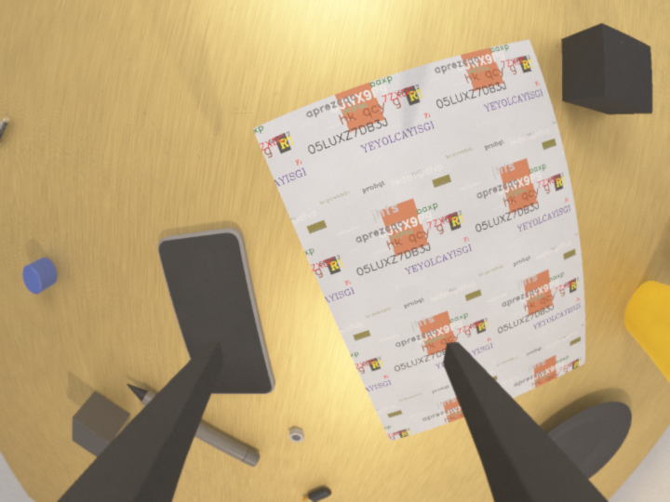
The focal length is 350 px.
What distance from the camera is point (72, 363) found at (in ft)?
0.940

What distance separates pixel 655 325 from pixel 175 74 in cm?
43.5

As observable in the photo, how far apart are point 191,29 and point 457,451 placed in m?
0.444

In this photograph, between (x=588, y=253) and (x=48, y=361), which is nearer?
(x=588, y=253)

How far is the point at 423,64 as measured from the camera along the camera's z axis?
0.667 ft

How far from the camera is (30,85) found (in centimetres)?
20.3

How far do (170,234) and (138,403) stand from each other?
0.196 m

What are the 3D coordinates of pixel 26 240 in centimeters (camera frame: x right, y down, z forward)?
(-30.2, -1.0, 24.6)

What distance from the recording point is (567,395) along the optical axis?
0.284 meters

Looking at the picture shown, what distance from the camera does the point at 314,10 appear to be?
0.194 meters

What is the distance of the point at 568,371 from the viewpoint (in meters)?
0.274

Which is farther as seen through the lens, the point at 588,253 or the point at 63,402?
the point at 63,402

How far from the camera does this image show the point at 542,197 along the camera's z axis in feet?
0.744

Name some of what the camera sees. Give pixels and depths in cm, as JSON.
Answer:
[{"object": "plug", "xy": [317, 495], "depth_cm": 31.6}, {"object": "cylinder", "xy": [39, 275], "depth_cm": 23.0}, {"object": "block", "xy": [607, 72], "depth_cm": 15.1}, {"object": "nut", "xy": [294, 435], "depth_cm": 29.6}, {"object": "phone", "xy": [218, 305], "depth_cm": 24.9}, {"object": "marker", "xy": [209, 435], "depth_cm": 28.7}]

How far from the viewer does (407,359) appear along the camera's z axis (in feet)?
0.880

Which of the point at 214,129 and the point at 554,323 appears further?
the point at 554,323

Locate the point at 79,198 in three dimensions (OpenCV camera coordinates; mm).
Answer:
(-213, -44, 234)

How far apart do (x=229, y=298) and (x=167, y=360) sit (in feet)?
0.329
